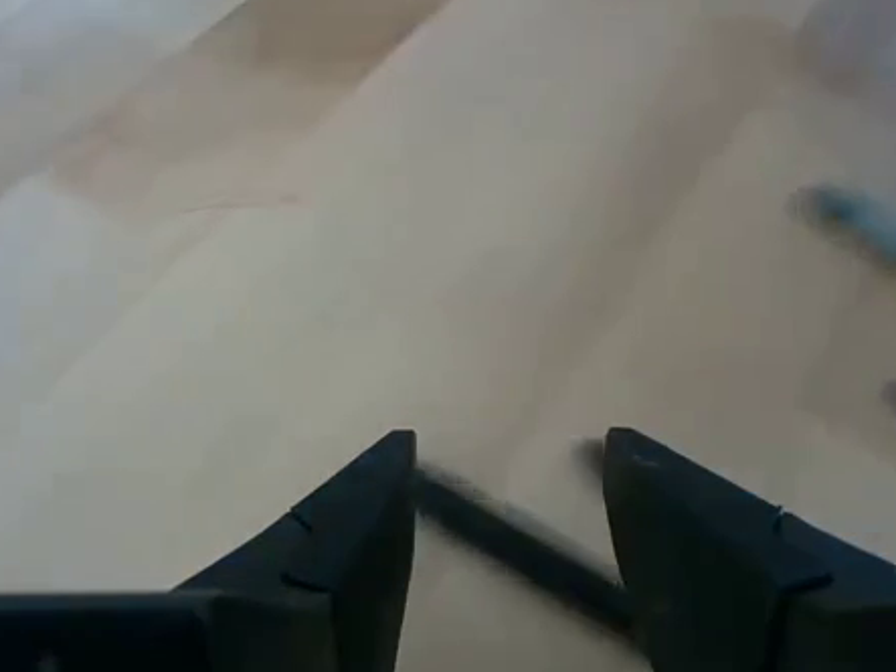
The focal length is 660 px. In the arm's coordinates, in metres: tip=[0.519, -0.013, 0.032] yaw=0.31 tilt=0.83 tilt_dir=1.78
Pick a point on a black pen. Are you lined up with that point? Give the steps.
Black pen: at (506, 553)
Spot straight below the gripper: (480, 512)
Gap right in the picture ≈ 0.005 m
Gap up in the picture ≈ -0.009 m
Picture right, in the arm's axes = (cos(yaw), sin(yaw)) = (cos(0.31), sin(0.31)) = (0.952, 0.305)
Picture up, in the arm's axes = (-sin(yaw), cos(yaw)) = (-0.305, 0.952)
Move = gap right × picture right + gap up × picture up = 0.005 × (0.952, 0.305) + (-0.009) × (-0.305, 0.952) = (0.008, -0.007) m
New position = tip + move = (0.519, -0.013) + (0.008, -0.007) = (0.527, -0.020) m
Length of the move = √(0.008² + (-0.007)²) = 0.011 m
Lined up (within 0.02 m)? 0.011 < 0.02, so yes
